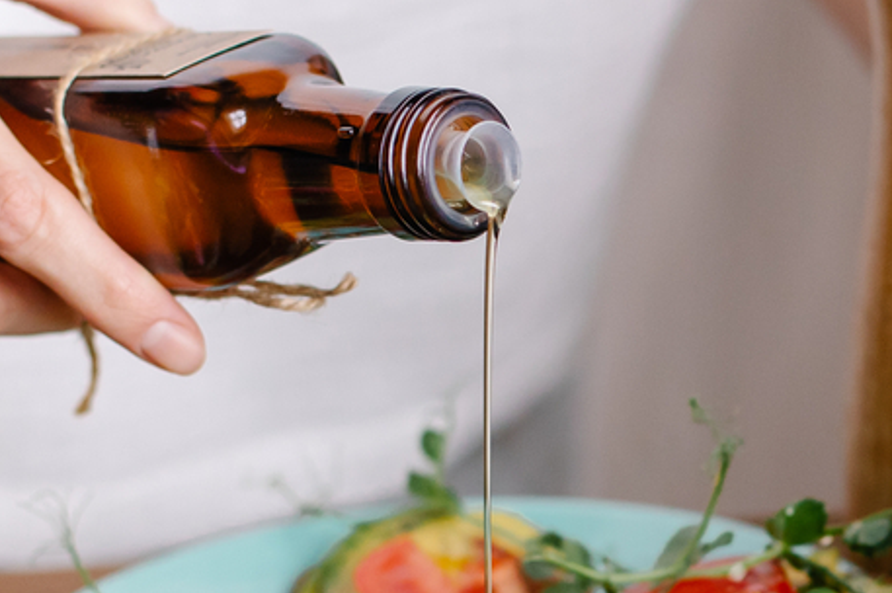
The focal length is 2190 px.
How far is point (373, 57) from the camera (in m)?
0.984
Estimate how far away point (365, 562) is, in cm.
69.6
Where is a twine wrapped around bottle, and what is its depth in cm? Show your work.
Position in the image: (82, 192)
Opposite edges: (71, 67), (270, 309)
Size in the image = √((270 - 71)² + (309 - 67)²) = 313 px
Actual size ≈ 8.6 cm
Depth = focal length × actual size / size in the image = 2190 × 8.6 / 313 = 60.2 cm
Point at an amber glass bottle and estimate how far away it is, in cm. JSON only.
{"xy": [246, 149], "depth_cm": 58.9}
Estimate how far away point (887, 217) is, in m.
0.655
